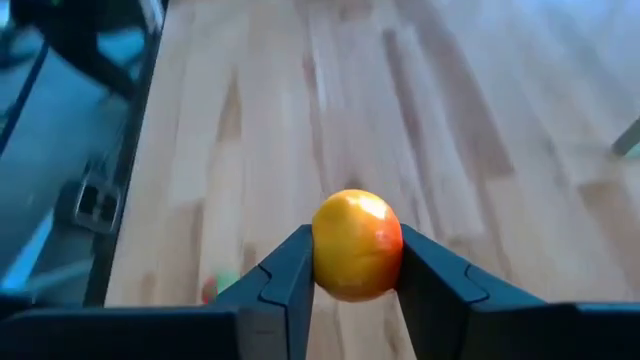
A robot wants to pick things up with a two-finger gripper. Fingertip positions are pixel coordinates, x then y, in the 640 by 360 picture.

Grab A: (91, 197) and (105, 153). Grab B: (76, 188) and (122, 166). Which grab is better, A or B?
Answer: B

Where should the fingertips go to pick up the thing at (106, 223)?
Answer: [[59, 246], [122, 176]]

